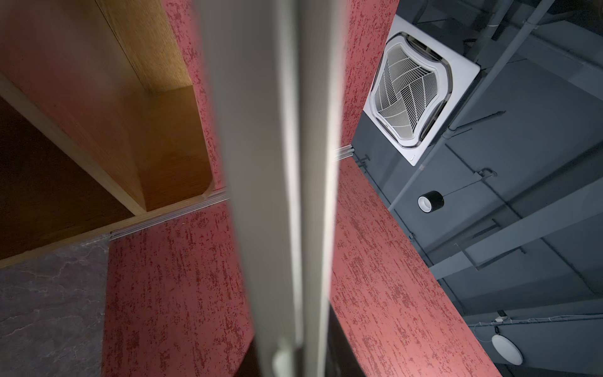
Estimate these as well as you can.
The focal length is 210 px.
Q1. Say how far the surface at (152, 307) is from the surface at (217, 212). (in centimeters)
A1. 32.5 centimeters

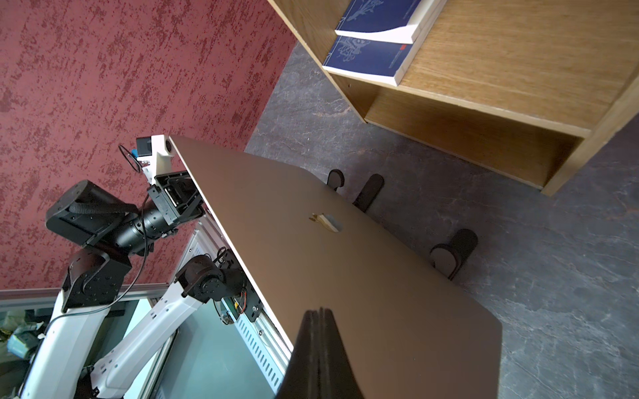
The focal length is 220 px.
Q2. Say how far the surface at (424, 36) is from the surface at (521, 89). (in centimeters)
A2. 11.8 centimeters

